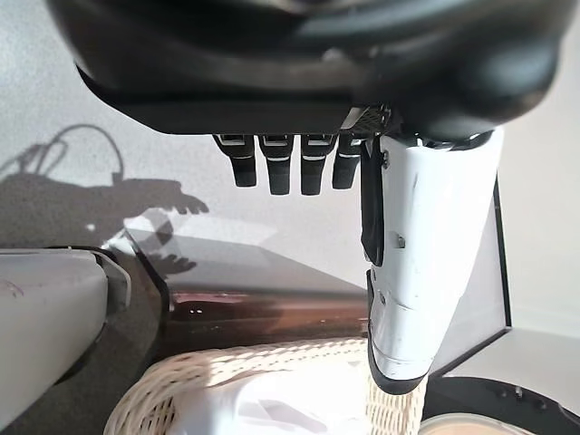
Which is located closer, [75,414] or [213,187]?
[75,414]

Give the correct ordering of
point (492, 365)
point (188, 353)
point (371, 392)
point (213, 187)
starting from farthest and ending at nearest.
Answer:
point (492, 365) > point (213, 187) > point (371, 392) > point (188, 353)

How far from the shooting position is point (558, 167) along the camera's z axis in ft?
3.967

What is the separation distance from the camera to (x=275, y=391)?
0.665 feet

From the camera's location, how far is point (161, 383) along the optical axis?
0.557 ft

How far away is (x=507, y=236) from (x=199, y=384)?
5.203 feet

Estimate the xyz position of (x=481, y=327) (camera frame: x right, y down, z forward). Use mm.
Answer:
(802, 507, 1296)

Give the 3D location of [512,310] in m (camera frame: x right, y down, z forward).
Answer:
(1.025, 0.471, 1.415)

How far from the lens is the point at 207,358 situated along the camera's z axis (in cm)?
19.6

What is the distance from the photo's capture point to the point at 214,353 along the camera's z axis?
0.209 m

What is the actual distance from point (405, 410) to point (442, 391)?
0.697 feet

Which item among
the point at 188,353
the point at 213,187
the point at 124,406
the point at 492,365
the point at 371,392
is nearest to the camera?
the point at 124,406

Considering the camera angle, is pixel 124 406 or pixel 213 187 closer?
pixel 124 406

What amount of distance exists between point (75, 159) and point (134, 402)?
0.468m

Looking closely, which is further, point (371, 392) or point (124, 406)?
point (371, 392)

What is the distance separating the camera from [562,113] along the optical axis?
116.9cm

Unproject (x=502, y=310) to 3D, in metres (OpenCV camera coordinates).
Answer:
(0.986, 0.475, 1.429)

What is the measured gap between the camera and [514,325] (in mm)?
1418

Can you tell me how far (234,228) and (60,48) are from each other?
0.431 metres

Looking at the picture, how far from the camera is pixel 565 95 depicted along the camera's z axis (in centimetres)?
115.0

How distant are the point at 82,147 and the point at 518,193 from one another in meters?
1.588

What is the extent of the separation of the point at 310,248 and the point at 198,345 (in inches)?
21.41

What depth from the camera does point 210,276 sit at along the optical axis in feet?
0.949
